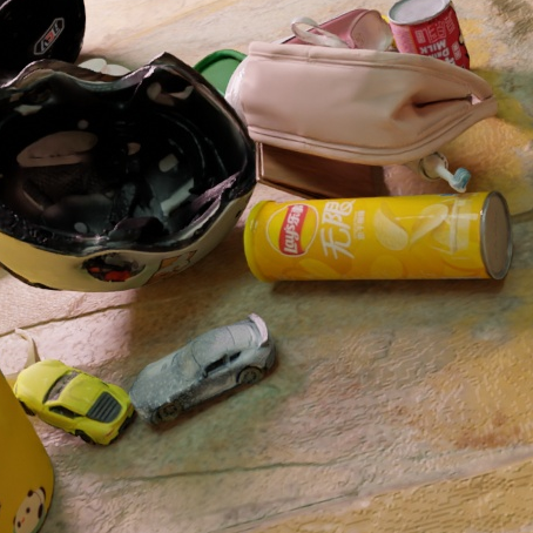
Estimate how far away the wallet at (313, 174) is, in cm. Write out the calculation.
Opposite edges: (258, 164), (386, 191)
Physical span across the view ≈ 12.0 cm
Apparent span = √((386 - 258)² + (191 - 164)²) = 131 px
Focal length ≈ 1080 px
Distance from the camera = focal length · physical span / apparent span = 1080 · 12.0 / 131 = 98.9 cm
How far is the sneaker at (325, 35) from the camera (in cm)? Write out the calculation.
Opposite edges: (219, 90), (384, 17)
Physical span across the view ≈ 18.6 cm
Apparent span = √((384 - 219)² + (90 - 17)²) = 180 px
Distance from the camera = focal length · physical span / apparent span = 1080 · 18.6 / 180 = 111.6 cm
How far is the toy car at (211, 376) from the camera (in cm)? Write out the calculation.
Opposite edges: (132, 403), (271, 338)
Physical span across the view ≈ 12.0 cm
Apparent span = √((271 - 132)² + (403 - 338)²) = 153 px
Distance from the camera = focal length · physical span / apparent span = 1080 · 12.0 / 153 = 84.7 cm
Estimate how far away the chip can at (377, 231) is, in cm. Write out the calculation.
Opposite edges: (242, 237), (511, 236)
Physical span across the view ≈ 21.9 cm
Apparent span = √((511 - 242)² + (237 - 236)²) = 269 px
Distance from the camera = focal length · physical span / apparent span = 1080 · 21.9 / 269 = 87.9 cm
